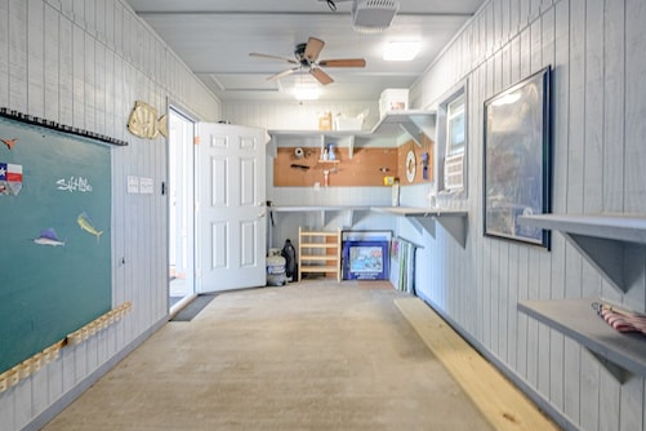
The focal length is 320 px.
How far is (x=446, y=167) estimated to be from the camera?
10.8 feet

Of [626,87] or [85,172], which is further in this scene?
[85,172]

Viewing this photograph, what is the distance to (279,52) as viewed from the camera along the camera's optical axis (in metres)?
3.36

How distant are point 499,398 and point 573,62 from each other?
193 cm

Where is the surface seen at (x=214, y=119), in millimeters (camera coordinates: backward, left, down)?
(-4773, 1641, -1451)

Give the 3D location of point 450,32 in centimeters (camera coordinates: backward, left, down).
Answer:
(-296, -118, -170)

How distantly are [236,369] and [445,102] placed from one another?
3094 millimetres

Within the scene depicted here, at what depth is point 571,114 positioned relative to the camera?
166cm

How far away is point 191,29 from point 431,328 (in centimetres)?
357

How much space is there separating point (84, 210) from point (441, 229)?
3.10 m

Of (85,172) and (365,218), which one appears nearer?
(85,172)

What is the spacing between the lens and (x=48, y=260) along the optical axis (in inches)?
70.5

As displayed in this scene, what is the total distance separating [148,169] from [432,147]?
296 cm

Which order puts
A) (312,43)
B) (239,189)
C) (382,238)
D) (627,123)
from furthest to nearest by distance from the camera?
(382,238)
(239,189)
(312,43)
(627,123)

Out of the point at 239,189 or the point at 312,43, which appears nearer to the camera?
the point at 312,43

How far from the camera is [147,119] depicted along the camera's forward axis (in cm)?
283

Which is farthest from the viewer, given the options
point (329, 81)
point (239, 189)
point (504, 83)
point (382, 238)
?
point (382, 238)

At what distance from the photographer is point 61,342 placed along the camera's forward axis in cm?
187

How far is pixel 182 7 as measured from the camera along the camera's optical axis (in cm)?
257

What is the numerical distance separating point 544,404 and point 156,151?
138 inches

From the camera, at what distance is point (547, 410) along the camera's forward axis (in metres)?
1.81

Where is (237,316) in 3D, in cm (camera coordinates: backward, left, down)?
(-345, 93, 110)

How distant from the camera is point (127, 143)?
245 centimetres
